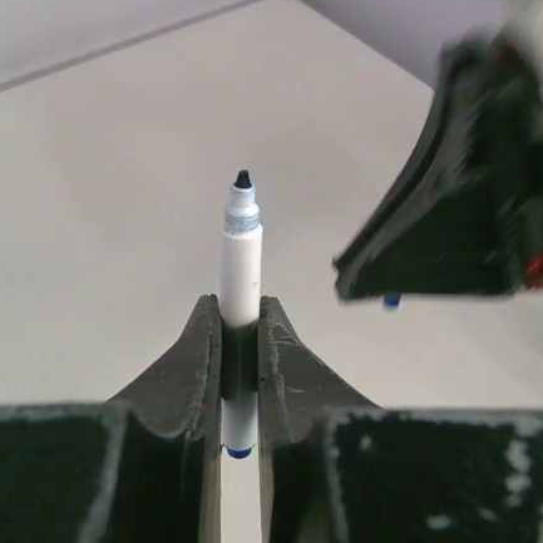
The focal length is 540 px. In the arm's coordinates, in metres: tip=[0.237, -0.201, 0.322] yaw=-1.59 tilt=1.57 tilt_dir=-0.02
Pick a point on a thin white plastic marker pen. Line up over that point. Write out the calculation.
Thin white plastic marker pen: pixel (243, 232)
Where the gripper would land: (181, 541)
Offset right in the picture ≈ -0.005 m, ignoring height (the point only appears right of the landing spot because of the viewpoint)
Offset up in the picture ≈ -0.008 m, ignoring height (the point only appears above the landing spot because of the viewpoint)
Picture right, in the arm's axes = (cos(yaw), sin(yaw)) = (cos(-1.59), sin(-1.59)) = (-0.019, -1.000)
Picture up, in the arm's axes = (-sin(yaw), cos(yaw)) = (1.000, -0.019)
Move = offset right × picture right + offset up × picture up = -0.005 × (-0.019, -1.000) + (-0.008) × (1.000, -0.019) = (-0.008, 0.005) m
New position = tip + move = (0.237, -0.201) + (-0.008, 0.005) = (0.229, -0.196) m
Distance to move = √((-0.008)² + 0.005²) = 0.009 m
Already lined up (within 0.02 m)? 0.009 < 0.02, so yes
